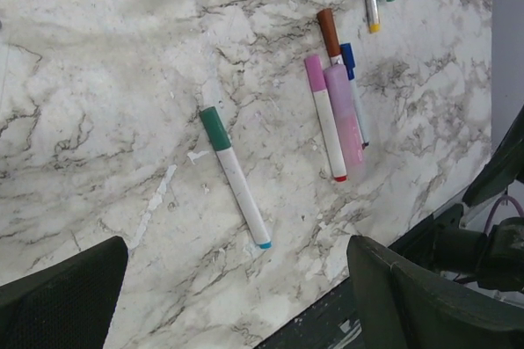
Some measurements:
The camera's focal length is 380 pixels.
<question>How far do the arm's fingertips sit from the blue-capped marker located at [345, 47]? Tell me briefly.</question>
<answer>About 273 millimetres straight-line.</answer>
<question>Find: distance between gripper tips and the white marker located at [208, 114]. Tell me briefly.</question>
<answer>About 142 millimetres.</answer>
